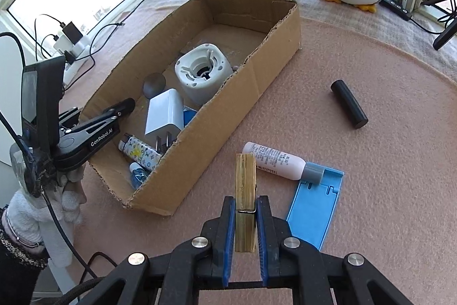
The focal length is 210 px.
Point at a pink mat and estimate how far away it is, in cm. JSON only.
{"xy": [396, 201], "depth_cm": 14.7}
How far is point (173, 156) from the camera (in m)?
0.142
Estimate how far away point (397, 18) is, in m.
0.231
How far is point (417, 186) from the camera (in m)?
0.145
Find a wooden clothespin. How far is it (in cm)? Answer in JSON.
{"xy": [245, 184], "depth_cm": 11.8}
